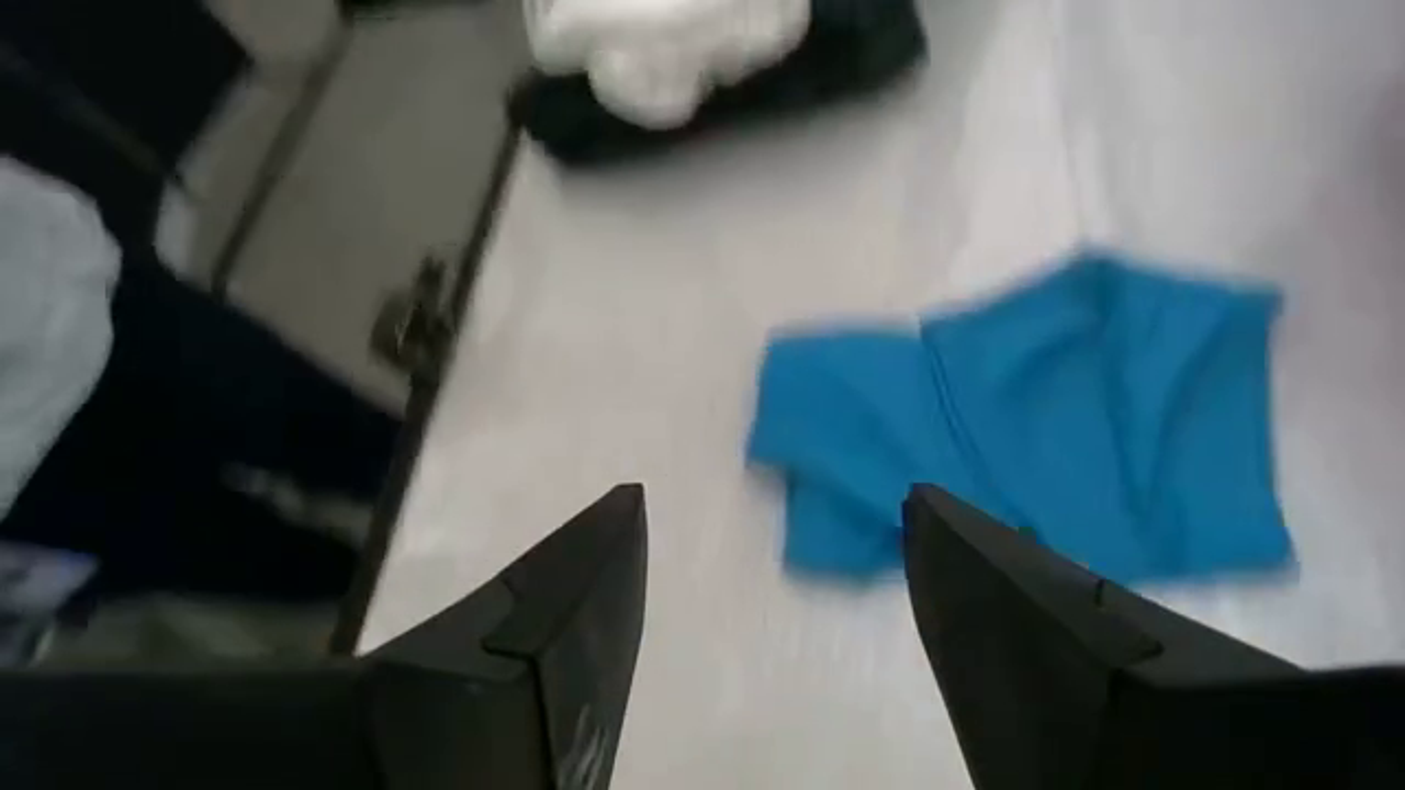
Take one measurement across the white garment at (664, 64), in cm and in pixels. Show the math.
Real span ~ 16.7 cm
Edge pixels: (538, 64), (771, 64)
Span in the image = 771 - 538 = 233 px
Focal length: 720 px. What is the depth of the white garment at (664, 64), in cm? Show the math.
Depth = focal length * real span / span in the image = 720 * 16.7 / 233 = 51.6 cm
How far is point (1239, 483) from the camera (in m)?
0.32
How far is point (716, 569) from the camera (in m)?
0.39
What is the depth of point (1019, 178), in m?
0.45
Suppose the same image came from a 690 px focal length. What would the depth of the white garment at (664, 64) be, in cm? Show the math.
Depth = focal length * real span / span in the image = 690 * 16.7 / 233 = 49.5 cm
